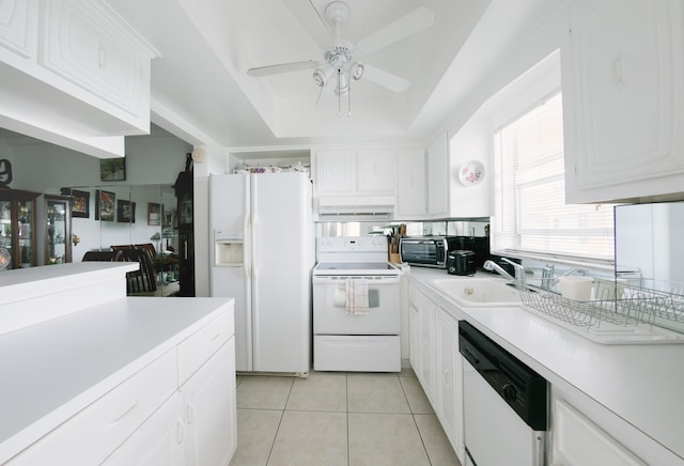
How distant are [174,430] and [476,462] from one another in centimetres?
129

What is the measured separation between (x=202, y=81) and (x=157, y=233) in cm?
213

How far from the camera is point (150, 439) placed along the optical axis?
2.62ft

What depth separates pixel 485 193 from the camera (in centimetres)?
214

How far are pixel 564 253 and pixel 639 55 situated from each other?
114 cm

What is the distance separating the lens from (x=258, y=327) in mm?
2215

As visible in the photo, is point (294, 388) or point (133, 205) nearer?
point (294, 388)

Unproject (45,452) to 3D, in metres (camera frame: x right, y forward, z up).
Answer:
(-0.61, 0.51, -0.45)

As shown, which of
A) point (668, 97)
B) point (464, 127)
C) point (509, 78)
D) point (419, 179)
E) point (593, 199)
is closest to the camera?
point (668, 97)

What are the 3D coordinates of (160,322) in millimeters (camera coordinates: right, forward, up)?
(-756, 1037, -372)

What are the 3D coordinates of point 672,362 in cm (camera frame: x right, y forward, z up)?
(96, 72, -38)

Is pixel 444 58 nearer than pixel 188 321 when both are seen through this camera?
No

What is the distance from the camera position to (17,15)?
77 centimetres

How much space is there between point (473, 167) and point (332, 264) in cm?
165

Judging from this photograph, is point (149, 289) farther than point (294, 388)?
Yes

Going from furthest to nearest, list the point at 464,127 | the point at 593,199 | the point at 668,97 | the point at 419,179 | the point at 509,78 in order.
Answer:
the point at 419,179 > the point at 464,127 > the point at 509,78 > the point at 593,199 > the point at 668,97

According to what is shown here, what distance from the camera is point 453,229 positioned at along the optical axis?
8.30 ft

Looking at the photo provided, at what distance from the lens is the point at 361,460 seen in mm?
1440

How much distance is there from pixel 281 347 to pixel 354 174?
73.2 inches

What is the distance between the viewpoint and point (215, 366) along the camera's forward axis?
1.20 metres

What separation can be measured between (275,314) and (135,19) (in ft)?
6.71

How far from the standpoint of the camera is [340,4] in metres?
1.40

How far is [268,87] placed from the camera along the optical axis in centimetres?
230
